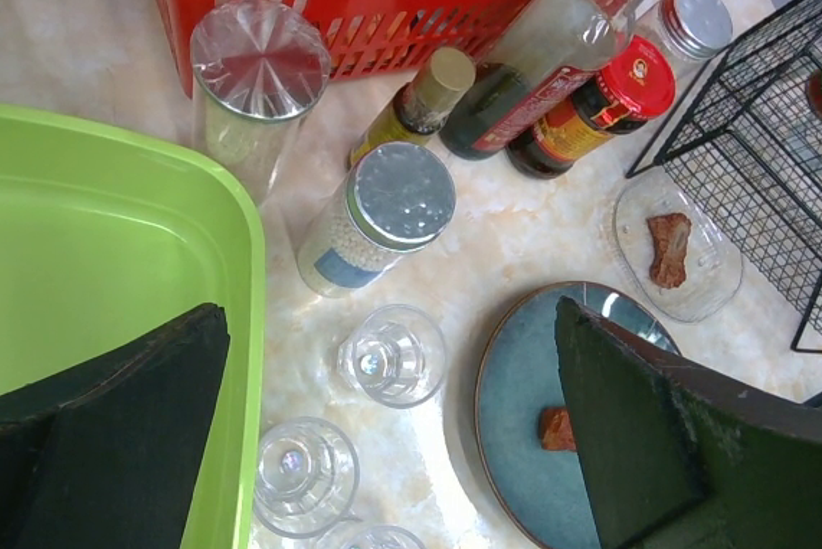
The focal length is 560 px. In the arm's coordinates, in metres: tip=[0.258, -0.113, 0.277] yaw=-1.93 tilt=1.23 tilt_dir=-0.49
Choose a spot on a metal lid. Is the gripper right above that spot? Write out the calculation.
Metal lid: pixel (259, 58)
Going straight down, the gripper lands at: (266, 389)
Offset right in the picture ~ -0.034 m
Offset up in the picture ~ 0.147 m
Picture right, in the arm's axes = (cos(yaw), sin(yaw)) = (cos(-1.93), sin(-1.93)) = (-0.352, -0.936)
Picture up, in the arm's axes = (-sin(yaw), cos(yaw)) = (0.936, -0.352)
Move = offset right * picture right + offset up * picture up = -0.034 * (-0.352, -0.936) + 0.147 * (0.936, -0.352) = (0.150, -0.020) m
Target = tip + move = (0.258, -0.113) + (0.150, -0.020) = (0.408, -0.133) m
Distance to move = sqrt(0.150**2 + (-0.020)**2) = 0.151 m
Lined up (within 0.02 m)? 0.151 >= 0.02, so no
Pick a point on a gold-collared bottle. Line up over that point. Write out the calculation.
Gold-collared bottle: pixel (421, 108)
Going straight down, the gripper lands at: (266, 389)
Offset right in the picture ~ 0.064 m
Offset up in the picture ~ 0.156 m
Picture right, in the arm's axes = (cos(yaw), sin(yaw)) = (cos(-1.93), sin(-1.93)) = (-0.352, -0.936)
Picture up, in the arm's axes = (-sin(yaw), cos(yaw)) = (0.936, -0.352)
Move = offset right * picture right + offset up * picture up = 0.064 * (-0.352, -0.936) + 0.156 * (0.936, -0.352) = (0.123, -0.115) m
Target = tip + move = (0.258, -0.113) + (0.123, -0.115) = (0.381, -0.228) m
Distance to move = sqrt(0.123**2 + (-0.115)**2) = 0.168 m
Lined up to begin with (within 0.02 m)? 0.168 >= 0.02, so no
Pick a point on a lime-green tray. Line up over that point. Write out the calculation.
Lime-green tray: pixel (71, 234)
Going straight down, the gripper lands at: (266, 389)
Offset right in the picture ~ -0.135 m
Offset up in the picture ~ 0.094 m
Picture right, in the arm's axes = (cos(yaw), sin(yaw)) = (cos(-1.93), sin(-1.93)) = (-0.352, -0.936)
Picture up, in the arm's axes = (-sin(yaw), cos(yaw)) = (0.936, -0.352)
Move = offset right * picture right + offset up * picture up = -0.135 * (-0.352, -0.936) + 0.094 * (0.936, -0.352) = (0.136, 0.093) m
Target = tip + move = (0.258, -0.113) + (0.136, 0.093) = (0.394, -0.020) m
Distance to move = sqrt(0.136**2 + 0.093**2) = 0.165 m
Lined up to begin with (within 0.02 m)? 0.165 >= 0.02, so no
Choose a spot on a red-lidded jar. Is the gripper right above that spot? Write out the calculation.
Red-lidded jar: pixel (631, 91)
Going straight down, the gripper lands at: (266, 389)
Offset right in the picture ~ 0.216 m
Offset up in the picture ~ 0.194 m
Picture right, in the arm's axes = (cos(yaw), sin(yaw)) = (cos(-1.93), sin(-1.93)) = (-0.352, -0.936)
Picture up, in the arm's axes = (-sin(yaw), cos(yaw)) = (0.936, -0.352)
Move = offset right * picture right + offset up * picture up = 0.216 * (-0.352, -0.936) + 0.194 * (0.936, -0.352) = (0.106, -0.270) m
Target = tip + move = (0.258, -0.113) + (0.106, -0.270) = (0.364, -0.383) m
Distance to move = sqrt(0.106**2 + (-0.270)**2) = 0.290 m
Lined up (within 0.02 m)? 0.290 >= 0.02, so no
